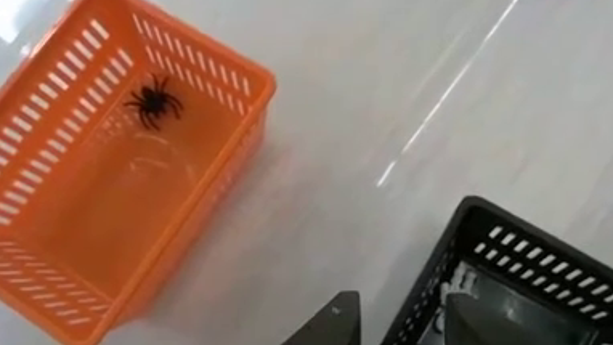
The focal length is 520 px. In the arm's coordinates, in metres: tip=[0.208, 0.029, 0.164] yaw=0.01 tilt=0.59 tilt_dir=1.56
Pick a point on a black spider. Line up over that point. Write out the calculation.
Black spider: at (148, 98)
Where the gripper would land: (378, 335)
Error right in the image ≈ -0.130 m
Error up in the image ≈ 0.135 m
Image right, in the arm's axes = (cos(yaw), sin(yaw)) = (cos(0.01), sin(0.01)) = (1.000, 0.010)
Image up, in the arm's axes = (-sin(yaw), cos(yaw)) = (-0.010, 1.000)
Move = error right × image right + error up × image up = -0.130 × (1.000, 0.010) + 0.135 × (-0.010, 1.000) = (-0.131, 0.134) m
Target = tip + move = (0.208, 0.029) + (-0.131, 0.134) = (0.077, 0.163) m
Length of the move = √((-0.131)² + 0.134²) = 0.187 m
Already lined up (within 0.02 m)? 0.187 ≥ 0.02, so no
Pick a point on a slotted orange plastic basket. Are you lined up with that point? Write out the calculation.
Slotted orange plastic basket: at (82, 158)
Where the gripper would land: (378, 335)
Error right in the image ≈ -0.166 m
Error up in the image ≈ 0.101 m
Image right, in the arm's axes = (cos(yaw), sin(yaw)) = (cos(0.01), sin(0.01)) = (1.000, 0.010)
Image up, in the arm's axes = (-sin(yaw), cos(yaw)) = (-0.010, 1.000)
Move = error right × image right + error up × image up = -0.166 × (1.000, 0.010) + 0.101 × (-0.010, 1.000) = (-0.167, 0.099) m
Target = tip + move = (0.208, 0.029) + (-0.167, 0.099) = (0.041, 0.128) m
Length of the move = √((-0.167)² + 0.099²) = 0.194 m
Lined up (within 0.02 m)? 0.194 ≥ 0.02, so no
